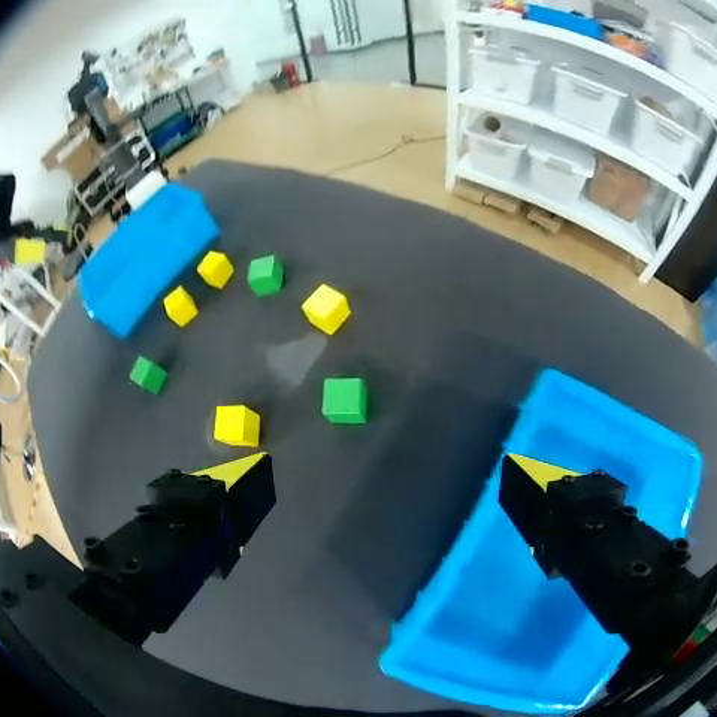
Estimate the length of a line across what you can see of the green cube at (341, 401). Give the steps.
Physical span ≈ 3.5 cm
Edge pixels: (321, 401), (366, 401)
Span in pixels = 366 - 321 = 45 px
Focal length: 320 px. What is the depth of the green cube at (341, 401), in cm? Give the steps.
Depth = focal length × physical span / span in pixels = 320 × 3.5 / 45 = 24.9 cm
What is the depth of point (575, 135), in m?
0.850
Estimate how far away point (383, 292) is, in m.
0.313
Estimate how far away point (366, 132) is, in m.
1.829
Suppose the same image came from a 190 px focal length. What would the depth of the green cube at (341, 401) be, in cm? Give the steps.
Depth = focal length × physical span / span in pixels = 190 × 3.5 / 45 = 14.8 cm
